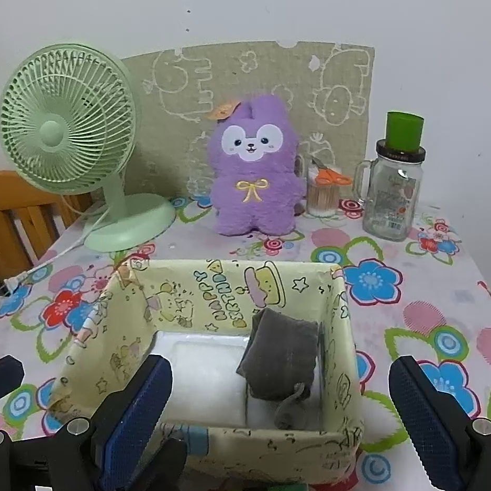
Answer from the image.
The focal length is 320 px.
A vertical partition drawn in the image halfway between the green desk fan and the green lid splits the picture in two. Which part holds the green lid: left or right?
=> right
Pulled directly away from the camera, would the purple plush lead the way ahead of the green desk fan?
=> yes
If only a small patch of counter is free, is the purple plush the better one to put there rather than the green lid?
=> no
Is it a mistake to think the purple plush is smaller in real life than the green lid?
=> yes
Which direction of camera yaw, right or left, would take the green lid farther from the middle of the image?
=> left
